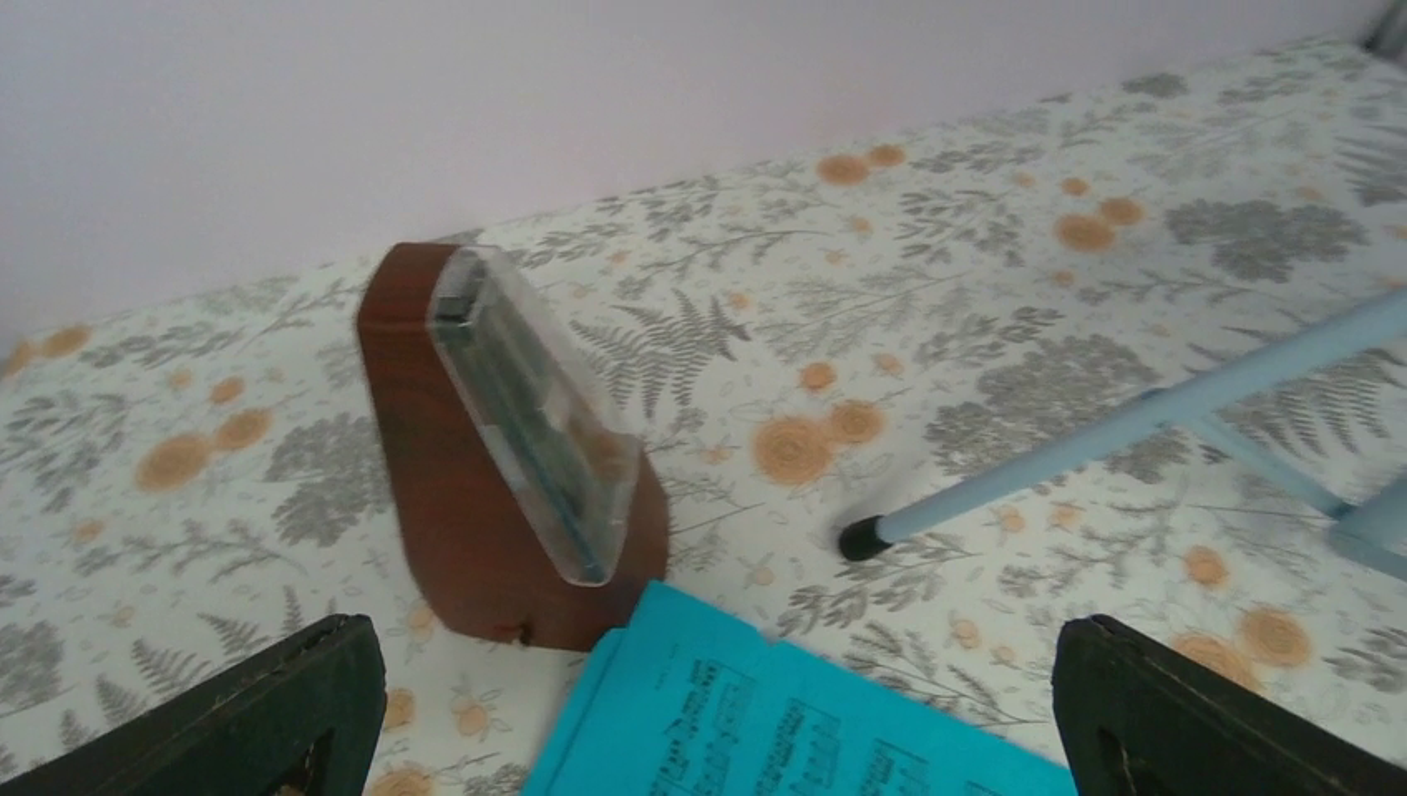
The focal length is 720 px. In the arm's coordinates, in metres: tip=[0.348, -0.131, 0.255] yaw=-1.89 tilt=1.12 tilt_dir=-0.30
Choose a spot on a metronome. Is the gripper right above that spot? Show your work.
Metronome: pixel (525, 485)
Where the gripper would land: below the image
Error right in the image ≈ -0.072 m
Error up in the image ≈ 0.101 m
Image right, in the arm's axes = (cos(yaw), sin(yaw)) = (cos(-1.89), sin(-1.89)) = (-0.314, -0.949)
Image up, in the arm's axes = (-sin(yaw), cos(yaw)) = (0.949, -0.314)
Move = error right * image right + error up * image up = -0.072 * (-0.314, -0.949) + 0.101 * (0.949, -0.314) = (0.118, 0.037) m
Goal = tip + move = (0.348, -0.131) + (0.118, 0.037) = (0.466, -0.094) m
Length of the move = sqrt(0.118^2 + 0.037^2) = 0.124 m
Lined up (within 0.02 m)? 0.124 >= 0.02, so no
